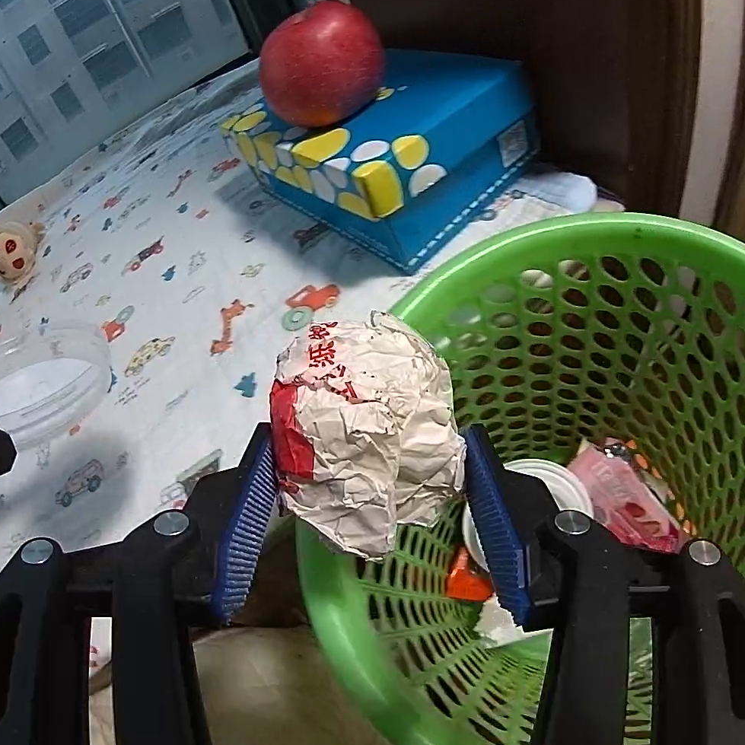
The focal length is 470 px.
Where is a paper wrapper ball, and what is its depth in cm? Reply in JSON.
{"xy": [369, 447], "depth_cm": 9.7}
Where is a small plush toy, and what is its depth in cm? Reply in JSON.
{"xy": [14, 241], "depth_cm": 50.7}
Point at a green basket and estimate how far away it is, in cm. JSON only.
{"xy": [653, 330], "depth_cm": 25.0}
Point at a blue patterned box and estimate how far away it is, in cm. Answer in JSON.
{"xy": [399, 179], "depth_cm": 25.4}
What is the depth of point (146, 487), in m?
0.263
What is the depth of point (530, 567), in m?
0.068
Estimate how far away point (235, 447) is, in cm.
26.1
